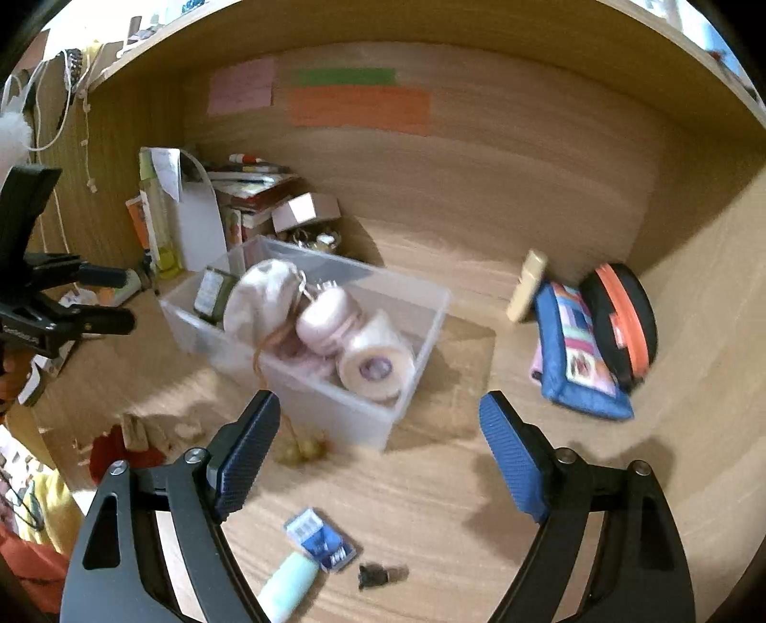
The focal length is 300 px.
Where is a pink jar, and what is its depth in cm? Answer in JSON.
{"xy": [325, 317], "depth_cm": 24.3}
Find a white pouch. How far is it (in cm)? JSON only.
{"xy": [260, 297], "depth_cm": 23.1}
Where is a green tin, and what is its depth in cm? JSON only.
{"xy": [210, 293], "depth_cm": 26.9}
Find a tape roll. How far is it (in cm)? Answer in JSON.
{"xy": [375, 367], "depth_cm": 25.2}
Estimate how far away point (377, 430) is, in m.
0.203
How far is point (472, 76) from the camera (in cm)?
24.9
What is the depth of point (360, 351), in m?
0.237
